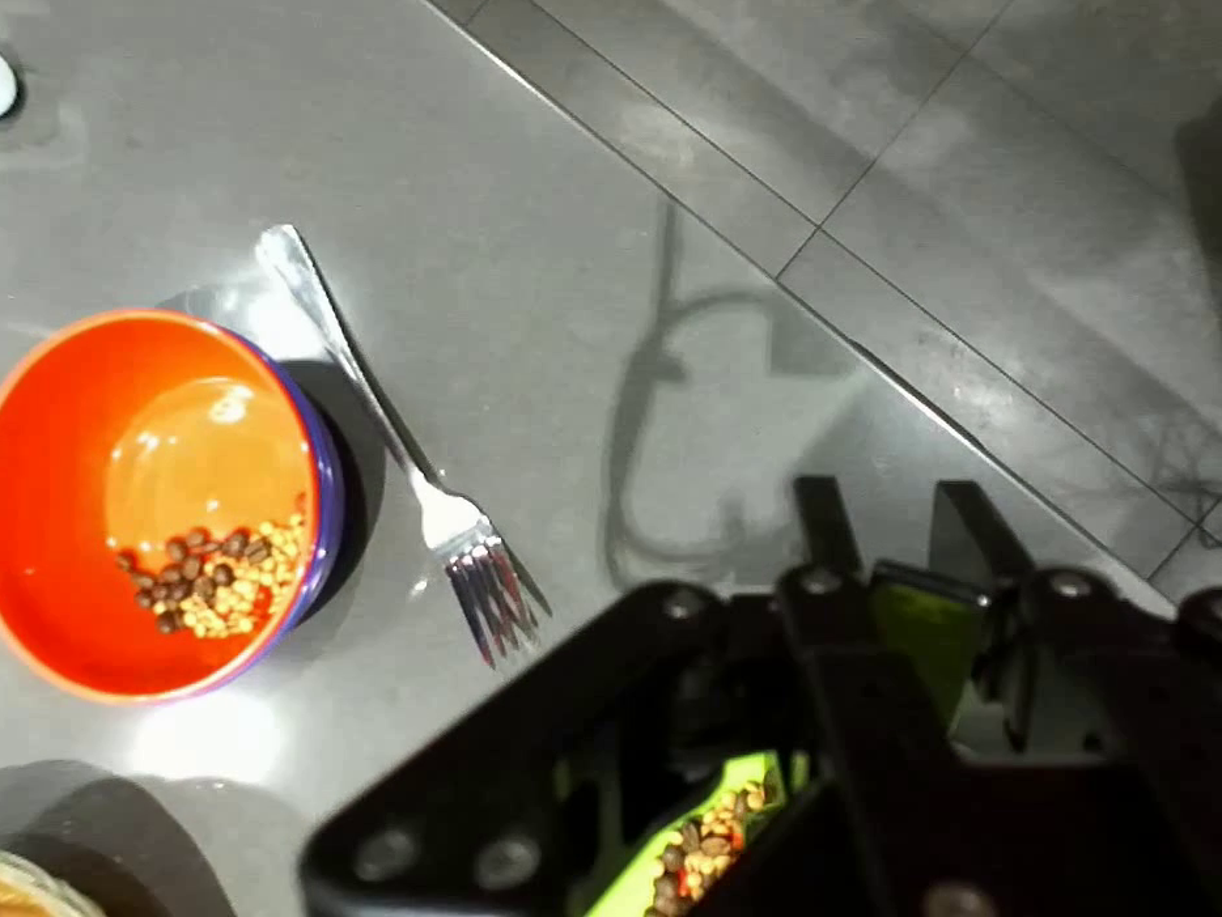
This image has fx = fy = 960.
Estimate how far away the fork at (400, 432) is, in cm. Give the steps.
Real size: about 19.6 cm
Opposite edges: (284, 225), (520, 644)
Apparent size = sqrt((520 - 284)^2 + (644 - 225)^2) = 481 px
Depth = focal length * real size / apparent size = 960 * 19.6 / 481 = 39.1 cm
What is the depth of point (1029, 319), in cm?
121.9
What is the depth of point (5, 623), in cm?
34.6
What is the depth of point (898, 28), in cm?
126.5
